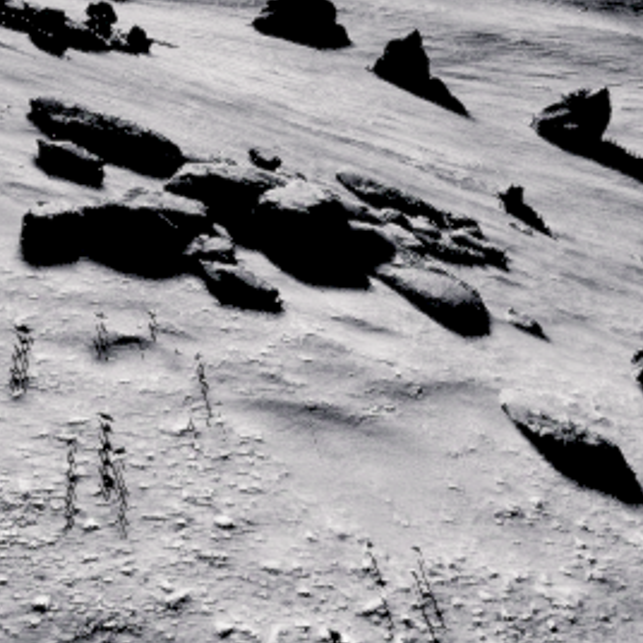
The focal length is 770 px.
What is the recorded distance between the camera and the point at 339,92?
82.4 feet

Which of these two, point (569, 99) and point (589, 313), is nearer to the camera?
point (589, 313)

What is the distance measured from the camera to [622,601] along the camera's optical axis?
4.57m

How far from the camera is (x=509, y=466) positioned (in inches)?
220

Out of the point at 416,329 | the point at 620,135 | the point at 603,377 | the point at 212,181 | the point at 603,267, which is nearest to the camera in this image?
the point at 416,329

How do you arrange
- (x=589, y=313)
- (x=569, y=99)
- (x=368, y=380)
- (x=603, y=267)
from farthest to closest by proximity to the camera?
(x=569, y=99), (x=603, y=267), (x=589, y=313), (x=368, y=380)

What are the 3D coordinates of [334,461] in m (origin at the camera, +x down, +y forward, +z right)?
(0.87, 4.91, 0.11)

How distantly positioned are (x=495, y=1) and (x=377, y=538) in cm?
6997

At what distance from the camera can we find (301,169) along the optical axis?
12.9 m

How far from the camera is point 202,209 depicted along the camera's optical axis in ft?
26.3

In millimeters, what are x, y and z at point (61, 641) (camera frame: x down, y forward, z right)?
(1241, 3215, -987)

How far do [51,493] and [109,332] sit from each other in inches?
72.9

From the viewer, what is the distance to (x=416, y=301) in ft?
27.6

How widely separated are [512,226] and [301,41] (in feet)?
91.7

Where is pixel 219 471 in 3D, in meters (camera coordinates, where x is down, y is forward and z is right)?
(0.84, 4.50, -0.54)

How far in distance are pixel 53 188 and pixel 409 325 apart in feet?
12.4

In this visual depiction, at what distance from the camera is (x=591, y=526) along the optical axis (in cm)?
521

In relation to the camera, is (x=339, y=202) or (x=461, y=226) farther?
(x=461, y=226)

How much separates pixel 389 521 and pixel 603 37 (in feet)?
195

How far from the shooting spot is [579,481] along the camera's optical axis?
18.8 ft

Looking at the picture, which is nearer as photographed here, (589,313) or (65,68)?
(589,313)

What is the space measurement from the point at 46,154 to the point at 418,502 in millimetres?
6178

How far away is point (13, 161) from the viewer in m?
8.34
